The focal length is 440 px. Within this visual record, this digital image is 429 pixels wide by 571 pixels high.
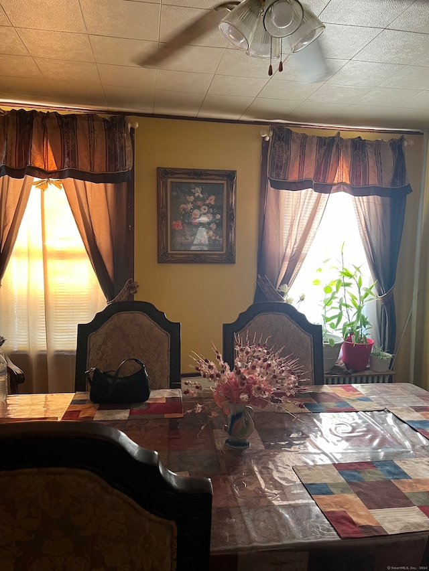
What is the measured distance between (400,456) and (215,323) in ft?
6.91

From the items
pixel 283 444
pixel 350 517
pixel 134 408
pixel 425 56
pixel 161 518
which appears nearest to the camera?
pixel 161 518

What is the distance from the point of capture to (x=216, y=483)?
123 centimetres

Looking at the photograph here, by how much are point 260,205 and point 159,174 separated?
0.81m

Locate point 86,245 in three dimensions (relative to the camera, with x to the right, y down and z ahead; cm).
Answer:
(-93, -29, 318)

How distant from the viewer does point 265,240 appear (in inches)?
134

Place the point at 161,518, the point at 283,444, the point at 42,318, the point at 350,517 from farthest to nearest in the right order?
the point at 42,318, the point at 283,444, the point at 350,517, the point at 161,518

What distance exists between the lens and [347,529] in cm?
103

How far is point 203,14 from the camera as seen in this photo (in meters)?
1.81

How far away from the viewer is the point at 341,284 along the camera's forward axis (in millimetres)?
3494

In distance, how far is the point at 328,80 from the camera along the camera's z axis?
2504 mm

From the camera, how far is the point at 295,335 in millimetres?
2289

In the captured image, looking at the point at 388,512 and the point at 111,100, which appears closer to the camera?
the point at 388,512

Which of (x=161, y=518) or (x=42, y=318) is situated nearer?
(x=161, y=518)

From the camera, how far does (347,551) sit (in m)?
1.00

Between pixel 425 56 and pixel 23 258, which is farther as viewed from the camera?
pixel 23 258

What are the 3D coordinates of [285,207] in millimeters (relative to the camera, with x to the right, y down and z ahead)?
(560, -615, 3430)

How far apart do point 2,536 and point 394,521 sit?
34.8 inches

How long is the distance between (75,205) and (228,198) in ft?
3.69

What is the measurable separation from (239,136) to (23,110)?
1.53 metres

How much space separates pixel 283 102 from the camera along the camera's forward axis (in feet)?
9.52

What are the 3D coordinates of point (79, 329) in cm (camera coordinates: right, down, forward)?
(-66, 21, 215)

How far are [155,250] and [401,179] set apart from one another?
2.00 metres
